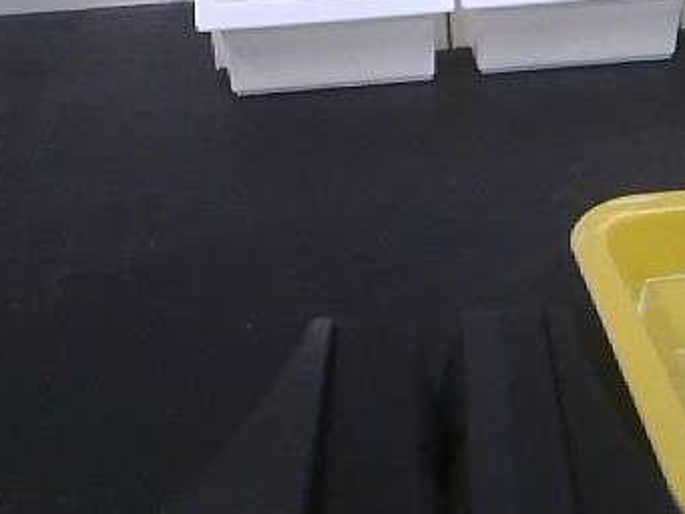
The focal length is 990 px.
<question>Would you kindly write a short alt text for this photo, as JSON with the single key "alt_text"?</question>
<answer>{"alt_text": "A dark surface with two white bins at the top, part of a yellow container at the right, and dark gripper fingers at the bottom."}</answer>
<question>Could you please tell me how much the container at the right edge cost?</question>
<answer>I'm sorry, but I can't tell its price from a photo.</answer>
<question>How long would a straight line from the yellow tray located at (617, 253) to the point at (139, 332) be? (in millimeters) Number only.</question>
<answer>201</answer>
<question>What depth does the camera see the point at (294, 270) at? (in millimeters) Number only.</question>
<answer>457</answer>
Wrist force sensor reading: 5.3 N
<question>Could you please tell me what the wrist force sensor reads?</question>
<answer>It reads 5.3 N.</answer>
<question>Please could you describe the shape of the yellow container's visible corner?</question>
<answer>It is rounded.</answer>
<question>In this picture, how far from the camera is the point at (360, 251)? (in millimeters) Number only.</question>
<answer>465</answer>
